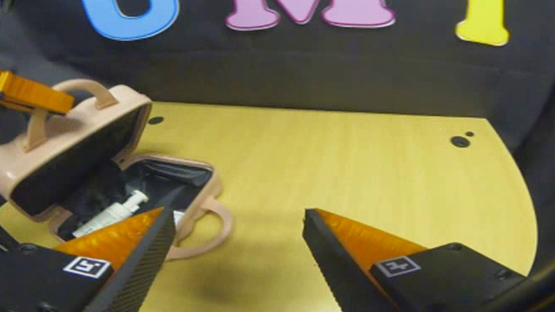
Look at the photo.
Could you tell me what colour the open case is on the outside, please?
The open case is a pinkish beige on the outside.
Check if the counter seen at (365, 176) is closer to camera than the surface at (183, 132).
yep
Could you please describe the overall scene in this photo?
A light wood-coloured table with a rounded edge stands against a dark backdrop decorated with colourful cut-out shapes. On the left, a pinkish-beige case lies open with a white item inside its dark interior. Black and orange gripper parts with square black-and-white markers are visible along the bottom.
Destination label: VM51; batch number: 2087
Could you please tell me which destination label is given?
VM51
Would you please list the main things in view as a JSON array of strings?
["table", "open case", "white item inside the case", "gripper fingers", "square black-and-white markers", "dark backdrop", "colourful cut-out shapes"]
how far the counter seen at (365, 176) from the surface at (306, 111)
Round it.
about 30 centimetres
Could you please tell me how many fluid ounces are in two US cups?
Two US cups contain 16 US fluid ounces.
